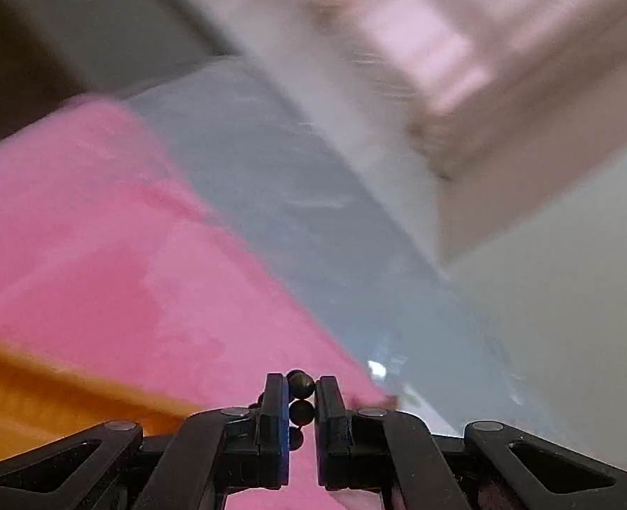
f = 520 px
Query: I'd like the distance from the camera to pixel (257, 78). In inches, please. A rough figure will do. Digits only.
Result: 45
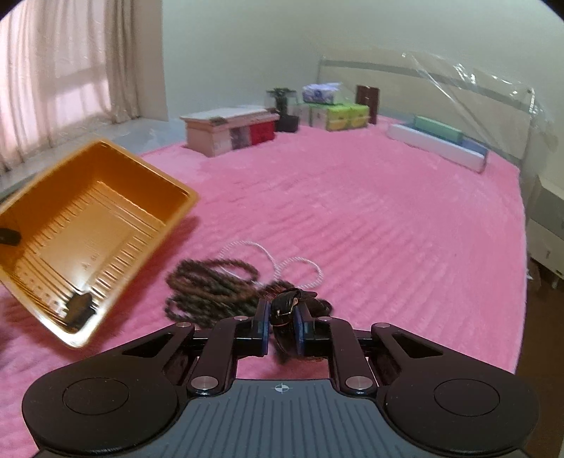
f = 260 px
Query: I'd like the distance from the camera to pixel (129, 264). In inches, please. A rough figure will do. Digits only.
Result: 12
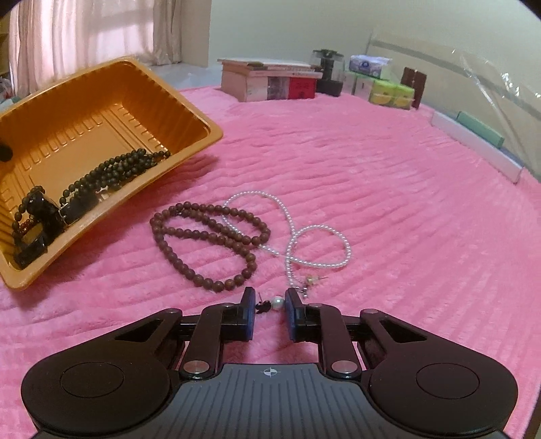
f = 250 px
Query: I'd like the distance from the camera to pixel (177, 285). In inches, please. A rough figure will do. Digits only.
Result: 7
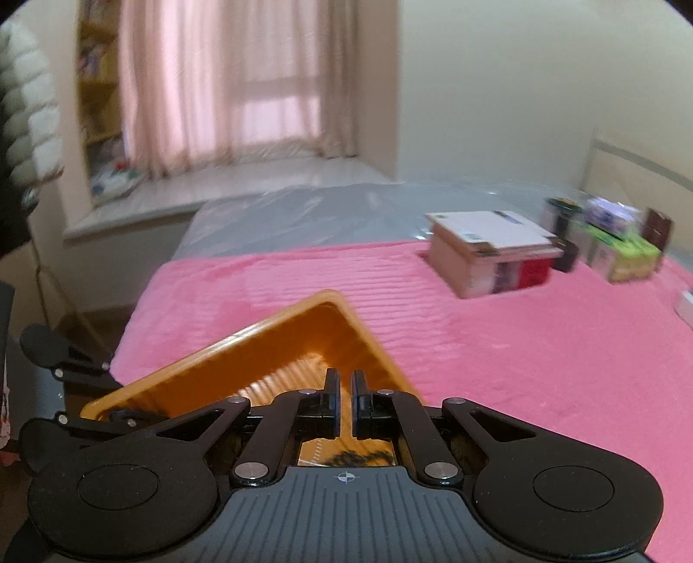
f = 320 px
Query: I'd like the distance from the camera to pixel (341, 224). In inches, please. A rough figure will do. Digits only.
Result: 33
